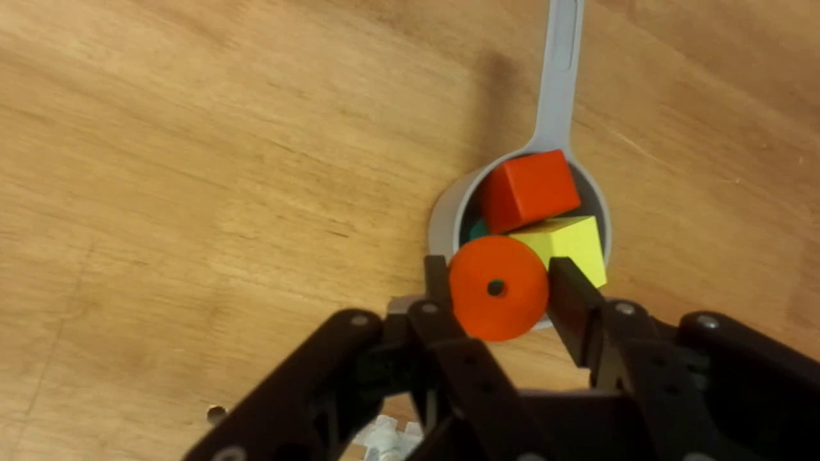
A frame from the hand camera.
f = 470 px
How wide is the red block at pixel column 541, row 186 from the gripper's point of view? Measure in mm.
31 millimeters
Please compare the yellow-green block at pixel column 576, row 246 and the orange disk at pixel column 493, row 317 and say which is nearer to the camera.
the orange disk
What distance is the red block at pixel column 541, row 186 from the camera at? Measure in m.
0.211 meters
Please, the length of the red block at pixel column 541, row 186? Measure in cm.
4.5 centimeters
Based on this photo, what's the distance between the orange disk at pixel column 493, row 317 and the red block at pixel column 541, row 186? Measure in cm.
7.5 centimeters
